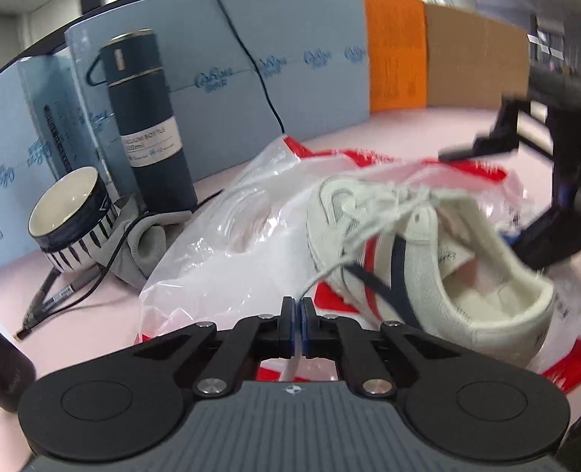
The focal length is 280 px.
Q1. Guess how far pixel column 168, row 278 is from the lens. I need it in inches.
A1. About 8.0in.

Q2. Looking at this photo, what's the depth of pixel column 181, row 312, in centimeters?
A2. It's about 18.6cm away.

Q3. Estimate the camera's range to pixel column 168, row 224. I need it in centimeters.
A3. Maybe 26.3cm.

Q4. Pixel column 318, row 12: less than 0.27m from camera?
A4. no

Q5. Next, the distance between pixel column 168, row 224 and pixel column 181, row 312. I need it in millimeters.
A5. Roughly 111mm.

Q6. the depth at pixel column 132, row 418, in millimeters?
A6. Somewhere near 43mm.

